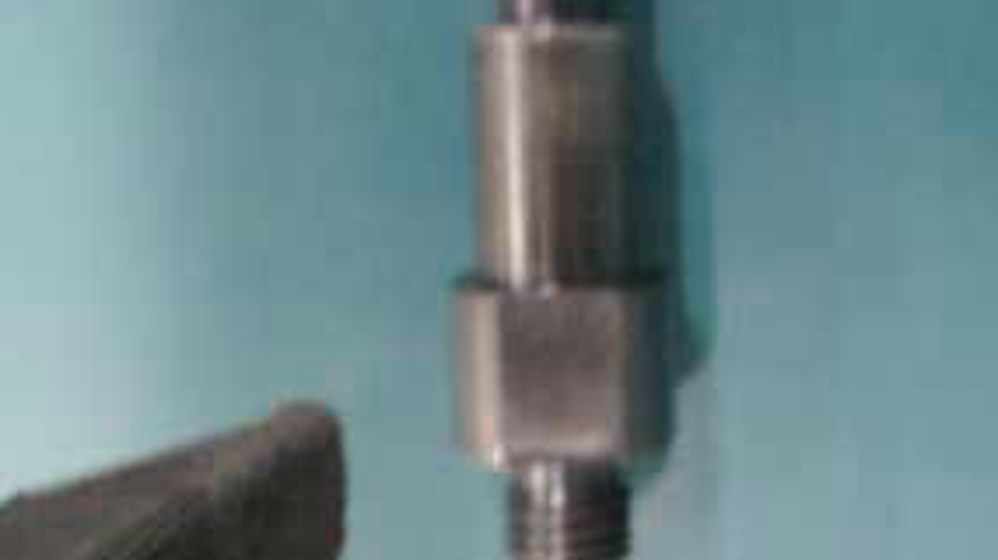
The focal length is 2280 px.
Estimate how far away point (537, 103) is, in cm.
20.8
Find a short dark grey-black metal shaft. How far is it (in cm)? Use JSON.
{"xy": [558, 309], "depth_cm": 20.9}
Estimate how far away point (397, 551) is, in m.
0.22
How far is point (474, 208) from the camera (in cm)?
21.7
